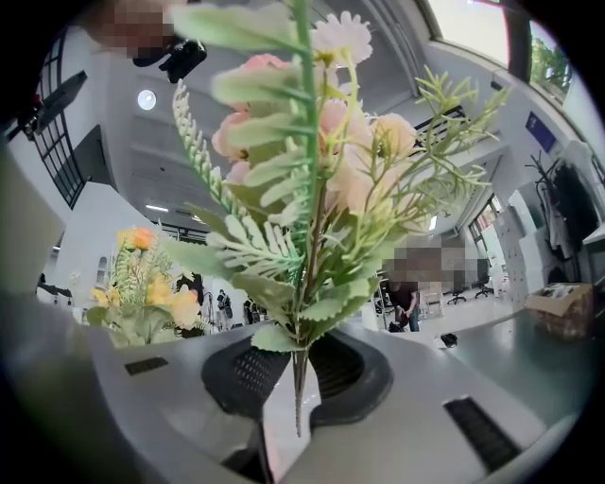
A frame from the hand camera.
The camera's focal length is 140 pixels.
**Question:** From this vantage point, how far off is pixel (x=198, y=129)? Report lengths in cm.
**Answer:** 311.3 centimeters

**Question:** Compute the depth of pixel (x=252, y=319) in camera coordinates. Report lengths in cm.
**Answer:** 486.4 centimeters

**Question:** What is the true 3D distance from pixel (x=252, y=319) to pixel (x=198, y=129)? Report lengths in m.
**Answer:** 6.839 meters

